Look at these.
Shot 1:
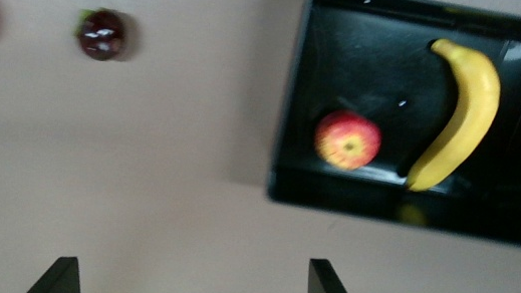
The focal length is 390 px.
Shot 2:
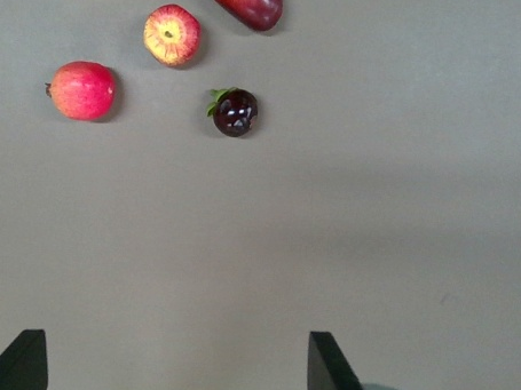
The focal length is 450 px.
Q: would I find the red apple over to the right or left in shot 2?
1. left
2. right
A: 1
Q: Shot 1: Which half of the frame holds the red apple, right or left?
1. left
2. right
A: 2
